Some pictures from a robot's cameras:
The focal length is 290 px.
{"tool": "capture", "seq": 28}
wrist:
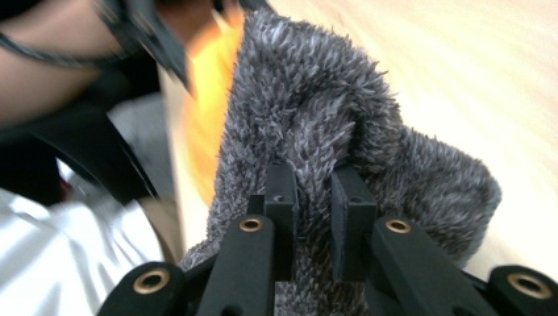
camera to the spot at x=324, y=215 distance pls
3 inches

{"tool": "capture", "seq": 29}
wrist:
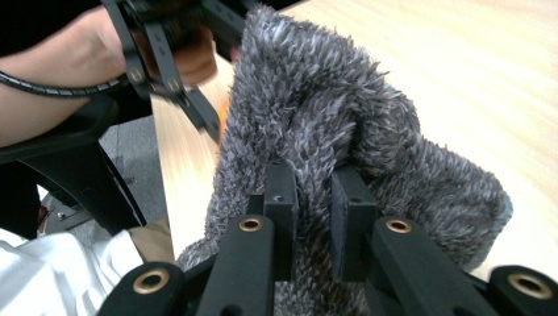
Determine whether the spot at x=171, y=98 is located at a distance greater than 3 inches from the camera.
Yes

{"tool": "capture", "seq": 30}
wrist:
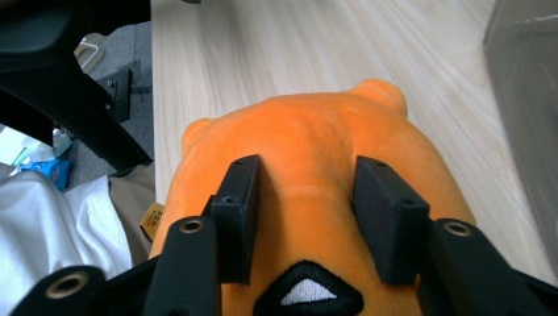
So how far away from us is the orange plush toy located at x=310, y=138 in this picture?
4 inches

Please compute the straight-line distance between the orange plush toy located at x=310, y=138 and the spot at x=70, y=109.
15 inches

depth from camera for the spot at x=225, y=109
9 inches

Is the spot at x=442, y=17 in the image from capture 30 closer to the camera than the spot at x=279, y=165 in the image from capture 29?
No

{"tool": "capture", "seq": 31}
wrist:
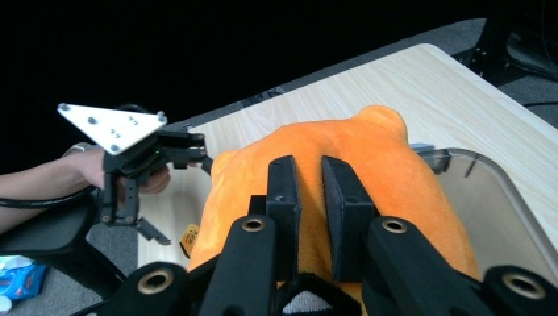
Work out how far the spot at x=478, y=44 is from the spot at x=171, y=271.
70 inches

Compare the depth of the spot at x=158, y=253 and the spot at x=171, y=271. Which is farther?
The spot at x=158, y=253

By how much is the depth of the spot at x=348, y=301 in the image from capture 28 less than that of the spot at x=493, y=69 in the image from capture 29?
9 inches

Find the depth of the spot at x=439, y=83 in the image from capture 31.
19 inches

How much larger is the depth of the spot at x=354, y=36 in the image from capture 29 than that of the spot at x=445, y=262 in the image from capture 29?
15 inches

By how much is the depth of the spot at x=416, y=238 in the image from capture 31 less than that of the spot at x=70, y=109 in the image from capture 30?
12 inches

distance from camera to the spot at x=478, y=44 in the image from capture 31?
55 inches

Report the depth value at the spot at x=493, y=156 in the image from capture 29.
10 inches

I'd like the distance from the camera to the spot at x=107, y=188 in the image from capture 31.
12 inches

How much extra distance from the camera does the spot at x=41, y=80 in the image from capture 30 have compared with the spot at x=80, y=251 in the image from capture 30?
2 inches

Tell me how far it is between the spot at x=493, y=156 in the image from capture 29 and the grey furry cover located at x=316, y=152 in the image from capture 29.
9 inches

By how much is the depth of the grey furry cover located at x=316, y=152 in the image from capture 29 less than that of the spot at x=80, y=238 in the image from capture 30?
7 inches

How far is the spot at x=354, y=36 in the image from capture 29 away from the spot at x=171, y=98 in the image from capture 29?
13 inches

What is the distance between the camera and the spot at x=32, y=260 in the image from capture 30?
10 inches

